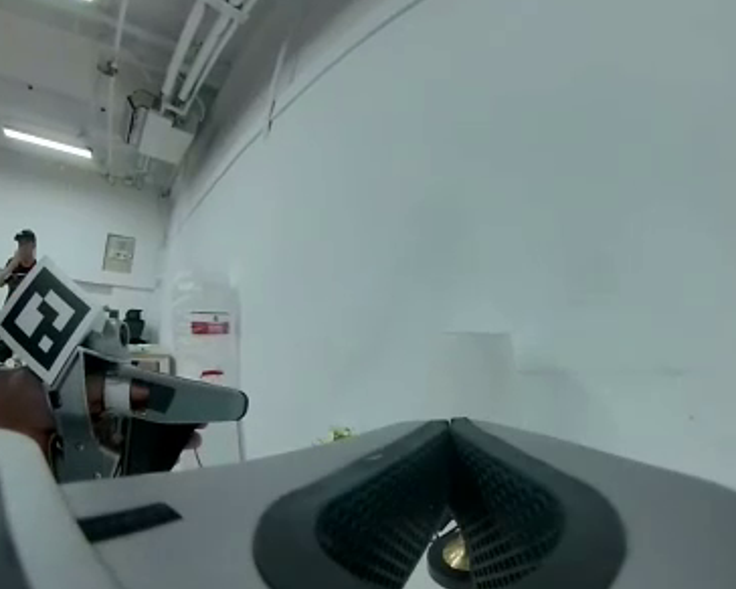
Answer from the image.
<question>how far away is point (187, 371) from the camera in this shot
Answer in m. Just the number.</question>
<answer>1.468</answer>
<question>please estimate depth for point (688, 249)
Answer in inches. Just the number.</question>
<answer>10.5</answer>
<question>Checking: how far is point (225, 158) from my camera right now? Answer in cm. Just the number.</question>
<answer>218.9</answer>
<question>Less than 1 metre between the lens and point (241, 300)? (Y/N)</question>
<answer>N</answer>
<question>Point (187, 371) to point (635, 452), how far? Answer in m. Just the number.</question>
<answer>1.715</answer>
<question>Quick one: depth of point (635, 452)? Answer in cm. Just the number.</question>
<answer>30.4</answer>
